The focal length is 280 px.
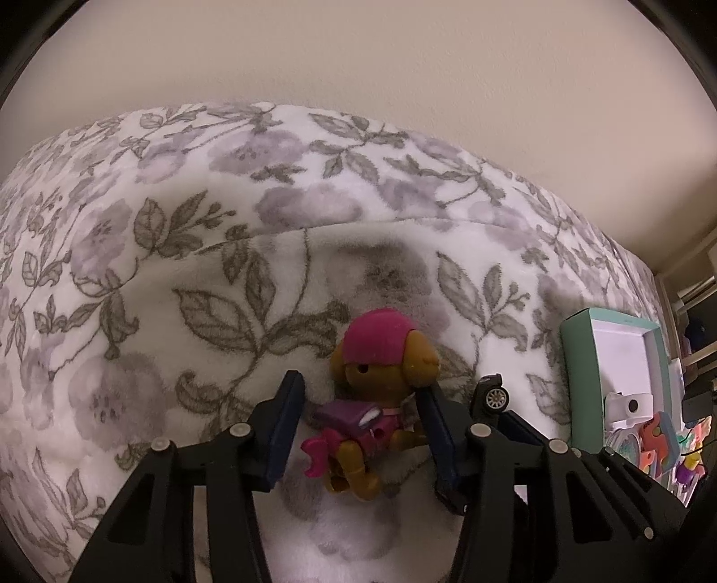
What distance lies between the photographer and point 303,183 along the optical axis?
6.78 inches

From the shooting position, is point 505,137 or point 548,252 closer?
point 548,252

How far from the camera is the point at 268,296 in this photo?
0.136 m

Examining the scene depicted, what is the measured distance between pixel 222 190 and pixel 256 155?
1.70 inches

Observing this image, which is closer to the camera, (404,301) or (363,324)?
(363,324)

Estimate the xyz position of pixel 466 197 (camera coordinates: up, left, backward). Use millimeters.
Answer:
(92, -90, -202)

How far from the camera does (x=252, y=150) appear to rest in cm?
17.9

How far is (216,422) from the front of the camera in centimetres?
10.7

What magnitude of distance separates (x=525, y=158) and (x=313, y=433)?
1.105 feet

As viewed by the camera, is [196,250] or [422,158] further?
[422,158]

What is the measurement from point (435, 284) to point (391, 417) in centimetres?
8.6

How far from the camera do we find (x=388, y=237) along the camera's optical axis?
0.166 meters

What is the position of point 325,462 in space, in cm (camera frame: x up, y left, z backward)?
(-6.0, 1.2, -9.5)

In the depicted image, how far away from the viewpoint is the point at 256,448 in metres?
0.073

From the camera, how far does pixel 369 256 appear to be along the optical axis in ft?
0.517

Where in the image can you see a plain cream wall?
[359, 50]

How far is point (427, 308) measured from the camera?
0.152 m

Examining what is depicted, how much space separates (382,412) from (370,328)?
3.4 cm
